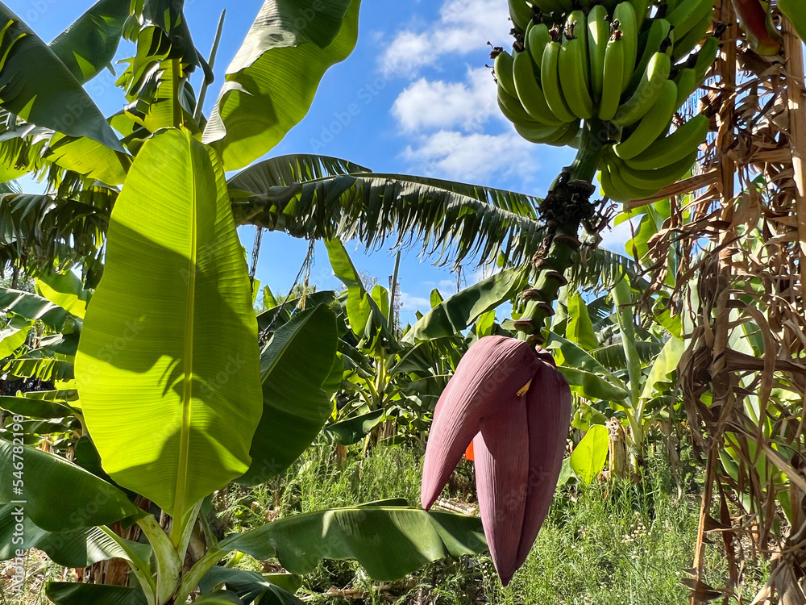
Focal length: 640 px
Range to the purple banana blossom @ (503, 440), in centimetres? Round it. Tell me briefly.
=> Depth: 69 cm.
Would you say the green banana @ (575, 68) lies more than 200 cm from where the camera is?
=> No.
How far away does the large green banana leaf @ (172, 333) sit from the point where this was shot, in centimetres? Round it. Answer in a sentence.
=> That's 153 cm.
